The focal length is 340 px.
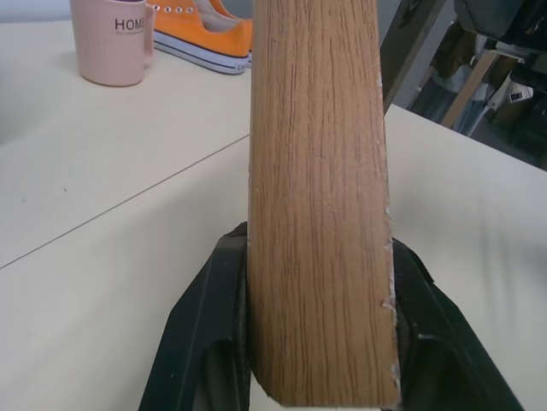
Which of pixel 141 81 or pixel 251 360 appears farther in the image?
pixel 141 81

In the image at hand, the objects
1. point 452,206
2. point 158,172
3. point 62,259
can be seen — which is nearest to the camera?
point 62,259

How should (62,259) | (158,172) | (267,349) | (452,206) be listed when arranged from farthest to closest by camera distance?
(452,206), (158,172), (62,259), (267,349)

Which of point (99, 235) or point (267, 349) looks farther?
point (99, 235)

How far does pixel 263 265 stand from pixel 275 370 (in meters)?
0.02

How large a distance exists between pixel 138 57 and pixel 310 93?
0.37m

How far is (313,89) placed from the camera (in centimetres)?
7.2

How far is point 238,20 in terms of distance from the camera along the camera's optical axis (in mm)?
473

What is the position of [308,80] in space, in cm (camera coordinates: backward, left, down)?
(-7.3, -0.7, -2.7)

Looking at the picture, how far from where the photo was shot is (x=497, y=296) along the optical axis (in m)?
0.28

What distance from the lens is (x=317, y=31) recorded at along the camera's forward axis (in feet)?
0.25

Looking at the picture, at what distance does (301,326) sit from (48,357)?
0.16 meters

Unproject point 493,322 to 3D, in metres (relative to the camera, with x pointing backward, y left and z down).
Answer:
(-0.253, -0.167, 0.088)

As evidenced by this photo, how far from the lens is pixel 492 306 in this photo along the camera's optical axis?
26.6 cm

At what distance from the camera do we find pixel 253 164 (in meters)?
0.07

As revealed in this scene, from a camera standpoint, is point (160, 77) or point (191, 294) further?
point (160, 77)

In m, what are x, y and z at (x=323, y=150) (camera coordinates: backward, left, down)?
(-0.068, -0.010, -0.011)

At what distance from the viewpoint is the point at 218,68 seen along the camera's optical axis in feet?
1.62

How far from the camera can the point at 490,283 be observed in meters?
0.29

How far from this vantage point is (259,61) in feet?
0.26

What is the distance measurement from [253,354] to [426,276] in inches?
1.58

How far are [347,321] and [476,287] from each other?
0.894 ft

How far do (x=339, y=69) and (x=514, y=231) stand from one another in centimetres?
39.2
